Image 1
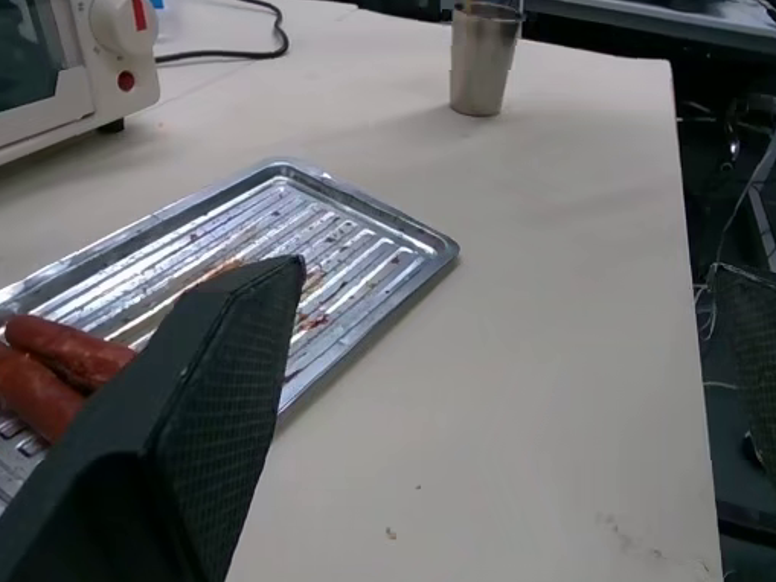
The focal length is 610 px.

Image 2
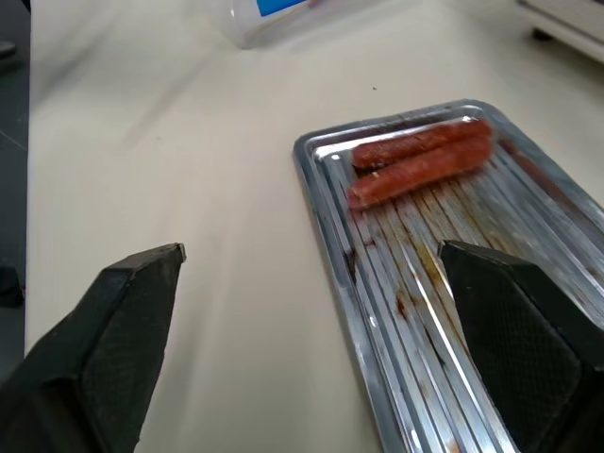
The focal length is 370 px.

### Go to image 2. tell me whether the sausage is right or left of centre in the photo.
right

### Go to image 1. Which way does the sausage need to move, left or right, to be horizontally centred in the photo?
right

